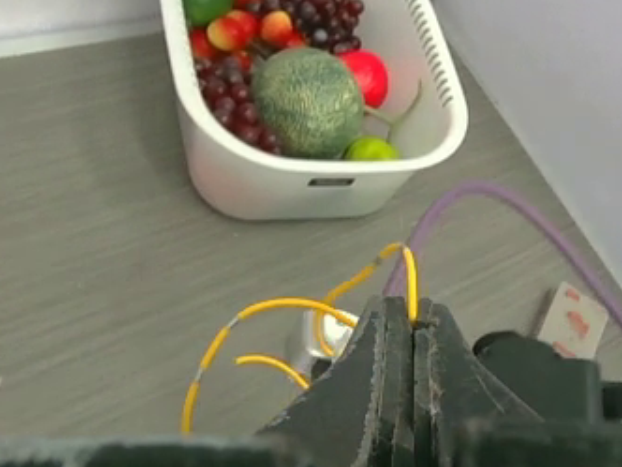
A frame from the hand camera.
Prompt: Can you estimate how far the spot at pixel (x=55, y=237) is from the spot at pixel (x=465, y=289)?
A) 21.4cm
B) 42.2cm
C) 83.4cm
D) 10.8cm
Response: B)

Prompt: Tell me the distance from the camera to the spot at pixel (x=55, y=237).
A) 36.7cm
B) 71.6cm
C) 139.6cm
D) 18.8cm
Response: B)

Prompt: how much further is the spot at pixel (x=25, y=252) than the spot at pixel (x=345, y=447) from the cam
A) 62.5cm
B) 30.5cm
C) 14.8cm
D) 7.2cm
Response: A)

Prompt: Calculate the distance from the spot at pixel (x=25, y=252) to the spot at pixel (x=212, y=265).
A) 16.4cm
B) 8.8cm
Response: A)

Prompt: What's the range from the camera to the spot at pixel (x=465, y=289)?
A) 16.7cm
B) 48.2cm
C) 81.8cm
D) 28.4cm
Response: C)

Prompt: What's the depth to the spot at pixel (x=609, y=222)?
A) 92.7cm
B) 198.6cm
Response: A)

Prompt: Less than 37cm between the lens and the spot at pixel (x=212, y=265)?
A) No
B) Yes
Response: A)

Prompt: I'd like the distance from the camera to the spot at pixel (x=356, y=254).
A) 20.1cm
B) 80.0cm
C) 40.0cm
D) 159.7cm
Response: B)

